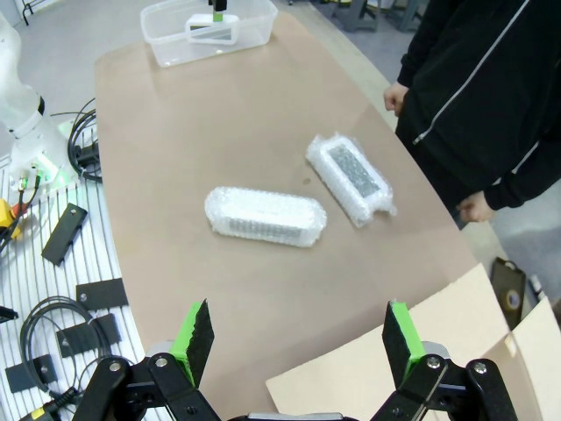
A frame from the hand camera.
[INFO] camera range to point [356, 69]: 81.6 inches.
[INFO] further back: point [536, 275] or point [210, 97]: Point [536, 275].
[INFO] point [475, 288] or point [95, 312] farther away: Point [95, 312].
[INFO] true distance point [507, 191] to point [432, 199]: 8.4 inches.
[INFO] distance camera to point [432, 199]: 22.9 inches.
